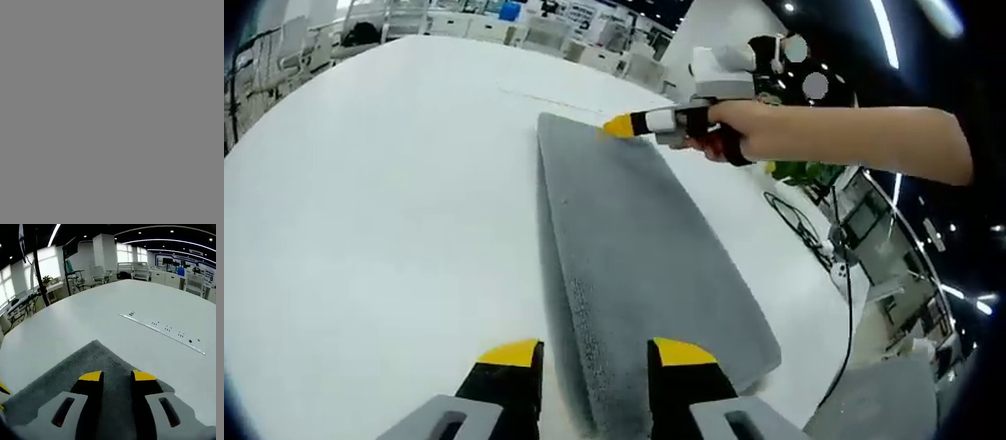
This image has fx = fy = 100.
How much extra distance from the camera does the table at <78, 314> have compared with point <92, 346>? Measure in m.
Roughly 0.14 meters.
How much extra distance from the camera does the white power strip at <163, 332> have compared with the towel at <55, 381>? Measure in m.
Roughly 0.07 meters.
How much extra distance from the camera does point <90, 251> have compared with point <189, 340>? Measure in m.
Roughly 3.40 meters.
How much extra distance from the camera does point <74, 358> have compared with point <150, 364>? Measure in m.
Roughly 0.03 meters.
How much extra distance from the camera does point <48, 340> have compared with point <122, 398>? Measure in m.
Roughly 0.13 meters.
Tell me the distance between the white power strip at <163, 332> and the table at <78, 314>. Measure in m.
Roughly 0.30 meters.
